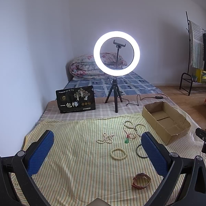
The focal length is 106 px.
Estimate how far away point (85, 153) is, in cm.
37.3
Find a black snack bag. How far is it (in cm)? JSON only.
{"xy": [75, 99], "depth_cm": 63.4}
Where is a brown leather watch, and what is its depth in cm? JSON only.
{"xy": [141, 180], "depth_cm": 24.8}
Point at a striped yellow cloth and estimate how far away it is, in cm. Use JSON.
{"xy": [70, 164], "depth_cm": 32.8}
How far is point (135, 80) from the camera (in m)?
1.25
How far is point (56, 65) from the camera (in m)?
0.94
